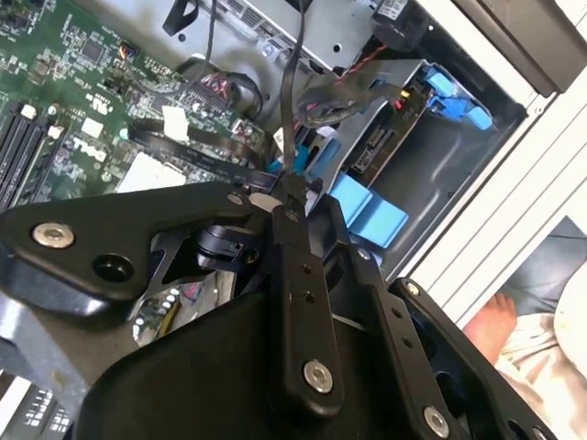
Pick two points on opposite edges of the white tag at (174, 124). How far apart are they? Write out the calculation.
True span ≈ 1.3 cm
Edges: (164, 124), (188, 124)
Span in the image = 188 - 164 = 24 px
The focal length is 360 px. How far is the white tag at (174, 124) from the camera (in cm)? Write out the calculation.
Depth = focal length * true span / span in the image = 360 * 1.3 / 24 = 19.5 cm
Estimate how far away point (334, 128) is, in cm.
24.6
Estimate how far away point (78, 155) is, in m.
0.30
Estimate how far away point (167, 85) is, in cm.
29.0
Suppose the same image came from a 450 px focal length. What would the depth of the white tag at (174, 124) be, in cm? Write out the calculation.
Depth = focal length * true span / span in the image = 450 * 1.3 / 24 = 24.4 cm
